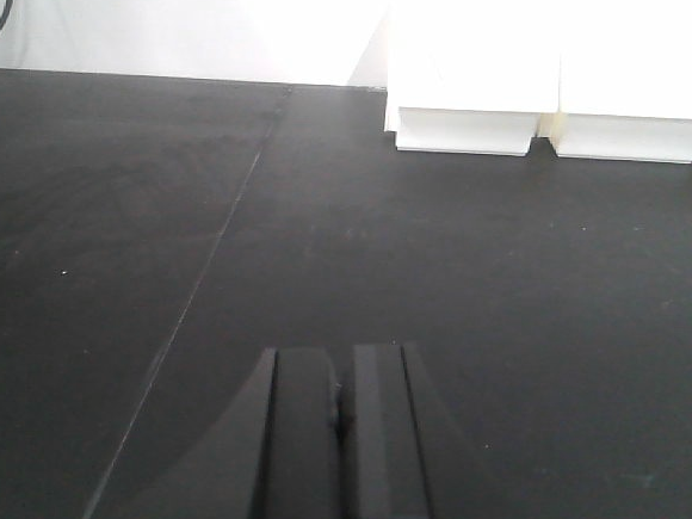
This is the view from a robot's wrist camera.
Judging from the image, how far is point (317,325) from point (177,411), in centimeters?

9.8 centimeters

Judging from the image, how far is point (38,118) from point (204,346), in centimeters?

42.8 centimeters

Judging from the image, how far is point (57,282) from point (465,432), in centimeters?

27.7 centimeters

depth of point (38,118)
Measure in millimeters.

631 millimeters

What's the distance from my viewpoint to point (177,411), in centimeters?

30.6 centimeters

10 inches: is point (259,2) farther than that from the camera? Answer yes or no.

yes

